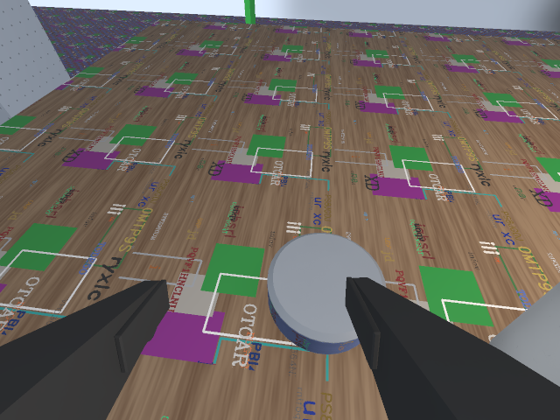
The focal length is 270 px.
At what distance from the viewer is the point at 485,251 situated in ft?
0.825

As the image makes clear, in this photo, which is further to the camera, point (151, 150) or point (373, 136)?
point (373, 136)

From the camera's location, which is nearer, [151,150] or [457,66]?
[151,150]

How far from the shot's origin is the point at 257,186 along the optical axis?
1.002 ft

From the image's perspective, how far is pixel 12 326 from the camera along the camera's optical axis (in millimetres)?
202

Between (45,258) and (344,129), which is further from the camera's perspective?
(344,129)

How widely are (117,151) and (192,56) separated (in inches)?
12.93

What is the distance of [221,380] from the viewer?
0.594 feet

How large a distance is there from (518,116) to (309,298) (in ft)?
1.516

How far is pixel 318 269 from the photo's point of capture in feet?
0.649

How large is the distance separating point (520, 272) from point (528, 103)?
0.366m

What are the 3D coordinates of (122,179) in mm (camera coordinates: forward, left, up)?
(310, 180, 34)

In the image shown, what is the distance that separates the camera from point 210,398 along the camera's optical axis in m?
0.174

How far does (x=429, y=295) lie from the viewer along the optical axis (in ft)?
0.730

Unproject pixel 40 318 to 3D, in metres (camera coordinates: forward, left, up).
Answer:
(0.206, 0.181, -0.082)

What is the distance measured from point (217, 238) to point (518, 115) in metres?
0.485

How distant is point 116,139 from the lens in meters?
0.363

